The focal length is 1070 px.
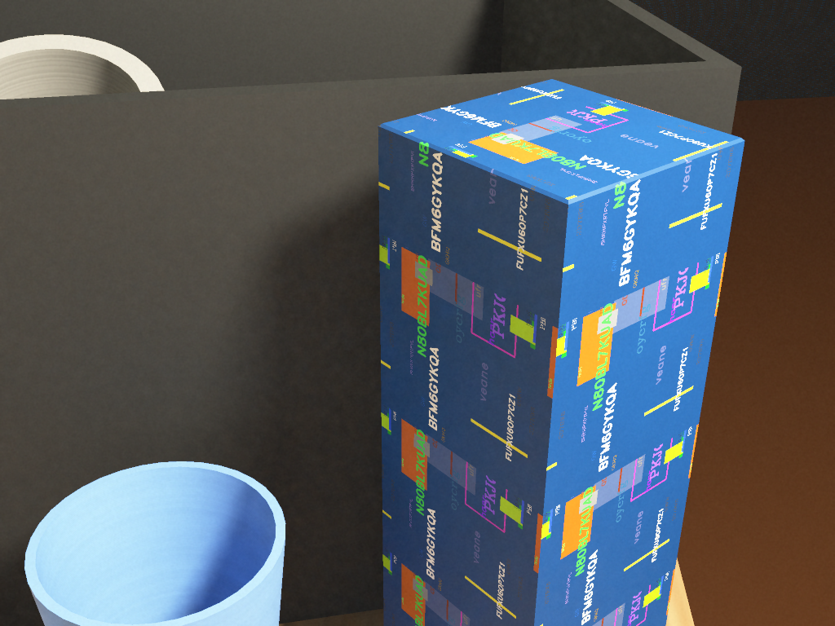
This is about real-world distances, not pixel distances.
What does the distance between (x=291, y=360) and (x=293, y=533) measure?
0.078 meters

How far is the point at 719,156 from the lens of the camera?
0.285 metres

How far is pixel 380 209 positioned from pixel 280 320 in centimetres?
7.4

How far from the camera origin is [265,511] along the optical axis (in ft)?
1.119

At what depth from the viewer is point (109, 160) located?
0.327 m

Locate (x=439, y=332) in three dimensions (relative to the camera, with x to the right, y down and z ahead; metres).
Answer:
(0.006, 0.005, 0.306)

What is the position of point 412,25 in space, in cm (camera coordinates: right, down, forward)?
(-0.3, -15.7, 58.2)

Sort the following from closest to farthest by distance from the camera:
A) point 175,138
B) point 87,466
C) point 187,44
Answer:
point 175,138 → point 87,466 → point 187,44

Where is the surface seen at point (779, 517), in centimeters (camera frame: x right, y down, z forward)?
(66.2, 37.3, 194.8)

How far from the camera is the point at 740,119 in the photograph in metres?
3.928

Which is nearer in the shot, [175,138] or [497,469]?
[497,469]

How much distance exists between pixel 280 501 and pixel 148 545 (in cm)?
5.7

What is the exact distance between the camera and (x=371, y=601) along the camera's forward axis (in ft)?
1.432

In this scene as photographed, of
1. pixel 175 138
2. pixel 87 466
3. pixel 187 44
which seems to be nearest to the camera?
pixel 175 138

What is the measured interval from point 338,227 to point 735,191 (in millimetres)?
128

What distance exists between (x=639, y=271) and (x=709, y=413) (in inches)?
80.67

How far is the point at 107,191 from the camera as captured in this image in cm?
33.1

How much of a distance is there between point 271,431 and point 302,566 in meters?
0.066

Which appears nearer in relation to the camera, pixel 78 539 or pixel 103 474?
pixel 78 539

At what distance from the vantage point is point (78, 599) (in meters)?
0.345

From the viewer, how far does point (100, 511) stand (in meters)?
0.348

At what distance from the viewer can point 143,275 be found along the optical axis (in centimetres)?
34.7
